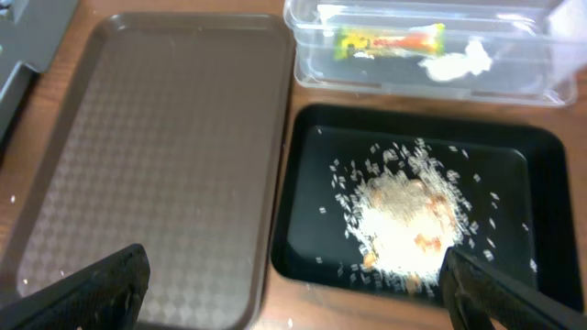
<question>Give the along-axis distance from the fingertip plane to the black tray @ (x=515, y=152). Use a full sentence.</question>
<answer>For the fingertips to be even with the black tray @ (x=515, y=152), the arm must advance 234 mm.</answer>
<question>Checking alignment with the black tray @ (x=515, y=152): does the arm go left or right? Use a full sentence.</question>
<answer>Relative to the gripper, the black tray @ (x=515, y=152) is on the right.</answer>
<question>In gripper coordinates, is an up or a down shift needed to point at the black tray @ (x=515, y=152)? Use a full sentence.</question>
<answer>To aim directly at the black tray @ (x=515, y=152), the end effector must shift, in its own frame, down.</answer>
